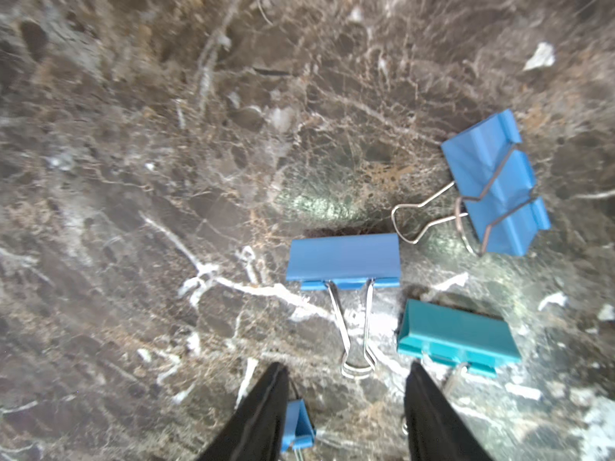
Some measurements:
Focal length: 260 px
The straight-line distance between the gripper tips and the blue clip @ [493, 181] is 9 cm.
